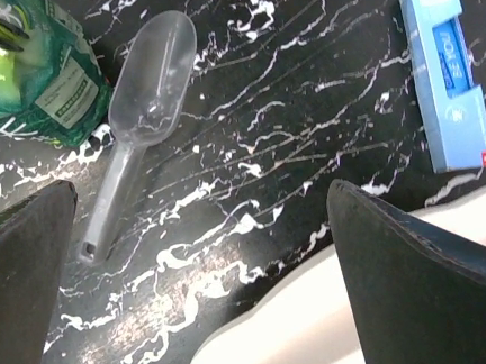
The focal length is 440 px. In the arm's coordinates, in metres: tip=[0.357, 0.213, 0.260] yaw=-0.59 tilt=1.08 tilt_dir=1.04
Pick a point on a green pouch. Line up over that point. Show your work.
Green pouch: at (44, 91)
Going straight down, the gripper lands at: (239, 214)
Error right in the image ≈ -0.129 m
Error up in the image ≈ 0.082 m
Image right, in the arm's axes = (cos(yaw), sin(yaw)) = (cos(-0.59), sin(-0.59)) = (0.831, -0.556)
Image up, in the arm's axes = (-sin(yaw), cos(yaw)) = (0.556, 0.831)
Move = error right × image right + error up × image up = -0.129 × (0.831, -0.556) + 0.082 × (0.556, 0.831) = (-0.062, 0.140) m
Target = tip + move = (0.357, 0.213) + (-0.062, 0.140) = (0.295, 0.353) m
Length of the move = √((-0.062)² + 0.140²) = 0.153 m
Lined up before the move (within 0.02 m)? 0.153 ≥ 0.02, so no
